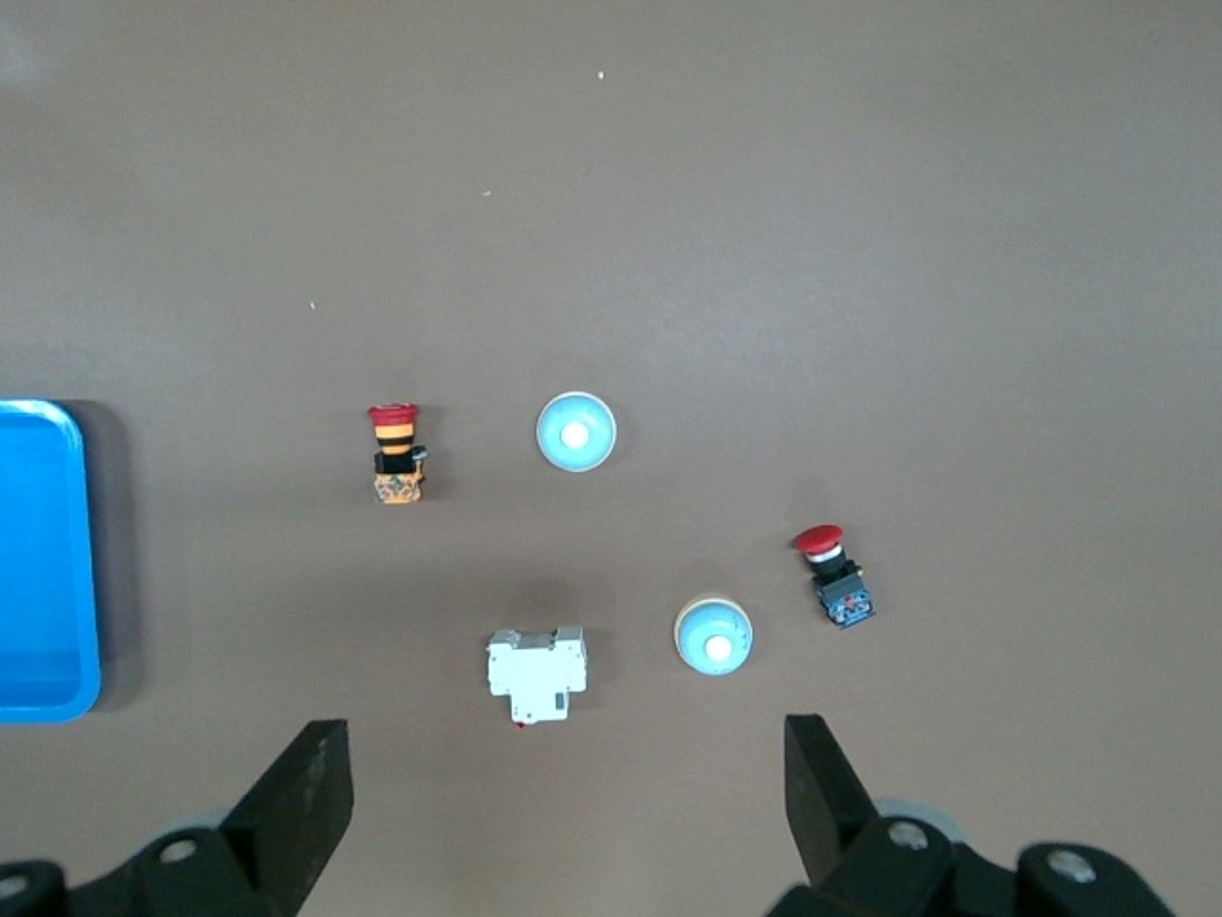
Q1. How wide is the breaker from the gripper's point of view?
(A) 0.02 metres
(B) 0.03 metres
(C) 0.05 metres
(D) 0.08 metres
A1. D

Q2. How far into the scene is the breaker, counting from the camera?
(A) 0.18 metres
(B) 0.59 metres
(C) 0.10 metres
(D) 0.33 metres
A2. B

